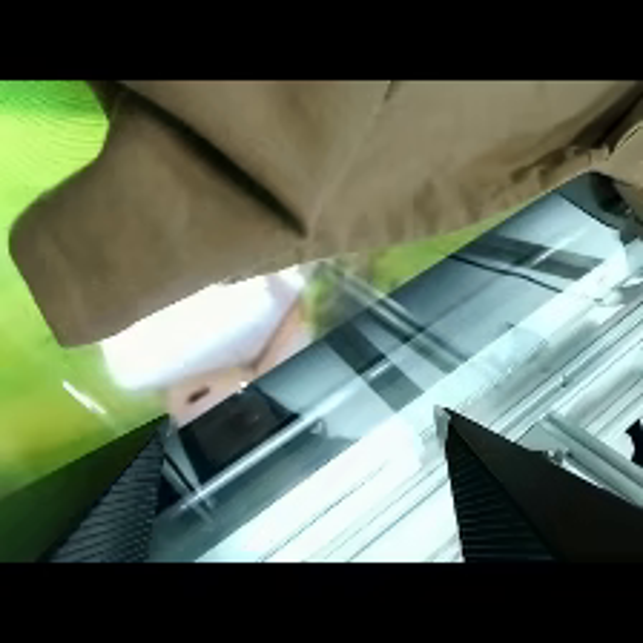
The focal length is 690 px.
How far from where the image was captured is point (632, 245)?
19.77 inches

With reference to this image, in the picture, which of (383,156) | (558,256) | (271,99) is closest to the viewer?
(271,99)

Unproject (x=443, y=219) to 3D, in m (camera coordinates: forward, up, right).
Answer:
(0.330, 0.054, 0.069)

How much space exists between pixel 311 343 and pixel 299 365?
1.4 cm

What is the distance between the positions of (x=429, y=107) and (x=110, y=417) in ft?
0.642

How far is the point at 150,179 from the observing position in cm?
20.1

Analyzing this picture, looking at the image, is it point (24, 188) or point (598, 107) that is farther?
point (598, 107)

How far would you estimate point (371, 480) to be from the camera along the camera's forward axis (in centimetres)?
44.8

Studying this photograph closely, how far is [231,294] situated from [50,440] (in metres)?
0.100

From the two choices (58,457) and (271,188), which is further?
(58,457)

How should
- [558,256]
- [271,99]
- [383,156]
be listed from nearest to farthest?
[271,99], [383,156], [558,256]

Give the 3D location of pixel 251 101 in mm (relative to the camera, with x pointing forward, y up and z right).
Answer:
(191, 64, -13)

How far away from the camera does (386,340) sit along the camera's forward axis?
403 millimetres

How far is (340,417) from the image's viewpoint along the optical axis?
41.1 centimetres

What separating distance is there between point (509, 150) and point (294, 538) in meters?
0.257

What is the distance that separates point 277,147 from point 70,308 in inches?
3.10

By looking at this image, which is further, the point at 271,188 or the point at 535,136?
the point at 535,136

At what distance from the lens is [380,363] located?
41.0cm

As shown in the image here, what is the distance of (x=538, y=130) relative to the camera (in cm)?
35.7

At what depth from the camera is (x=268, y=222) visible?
221 millimetres

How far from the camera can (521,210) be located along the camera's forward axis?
0.420 metres

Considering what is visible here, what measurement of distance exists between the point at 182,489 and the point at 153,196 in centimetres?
20.4

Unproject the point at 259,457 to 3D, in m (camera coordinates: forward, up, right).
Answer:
(0.385, -0.070, -0.022)
